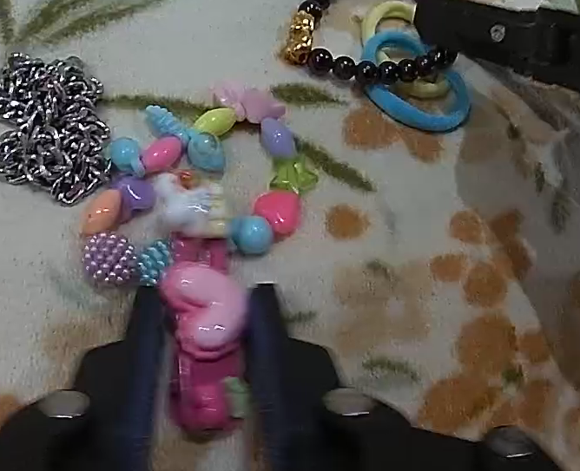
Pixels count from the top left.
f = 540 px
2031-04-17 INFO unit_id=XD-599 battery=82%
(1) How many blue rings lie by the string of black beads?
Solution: Just one
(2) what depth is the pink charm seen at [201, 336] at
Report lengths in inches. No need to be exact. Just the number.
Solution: 4
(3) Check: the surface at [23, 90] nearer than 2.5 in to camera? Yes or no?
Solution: No.
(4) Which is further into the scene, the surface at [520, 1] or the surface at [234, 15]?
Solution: surface at [520, 1]
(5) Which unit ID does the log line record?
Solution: The log line records the unit ID XD-599.
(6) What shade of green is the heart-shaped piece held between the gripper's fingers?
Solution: The heart-shaped piece between the fingers is pink, not green.
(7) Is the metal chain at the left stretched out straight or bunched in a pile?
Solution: The chain is bunched in a pile.
